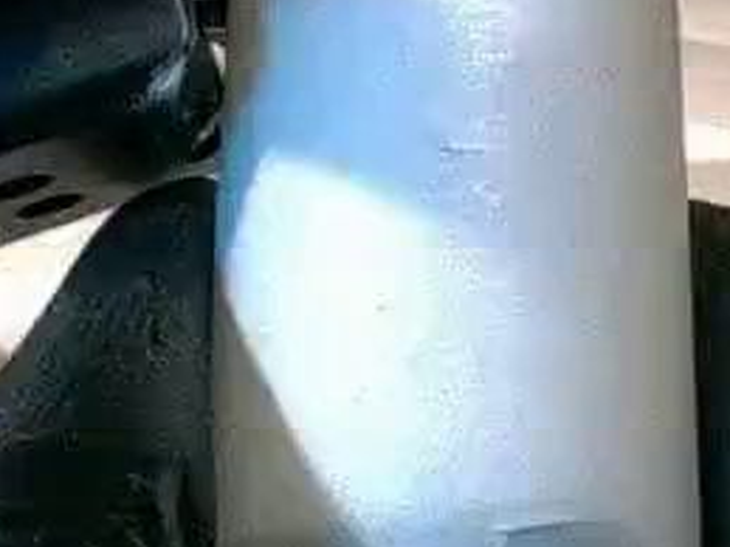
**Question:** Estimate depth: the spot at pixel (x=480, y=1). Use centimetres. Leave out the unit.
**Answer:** 8.5

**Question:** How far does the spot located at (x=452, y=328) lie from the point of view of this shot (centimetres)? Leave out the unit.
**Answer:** 8.2

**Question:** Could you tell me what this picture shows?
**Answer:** A pale, smooth upright object fills the middle of the view, with a bright patch of light across it, dark shapes at both sides and a light strip with dark oval holes at the left.

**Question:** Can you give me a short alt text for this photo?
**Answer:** Blurry close-up of a pale, smooth object with a bright patch of light on it and dark shapes on either side.

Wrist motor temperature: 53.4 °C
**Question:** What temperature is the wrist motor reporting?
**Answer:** 53.4 °C

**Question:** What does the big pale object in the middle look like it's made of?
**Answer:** Possibly smooth plastic

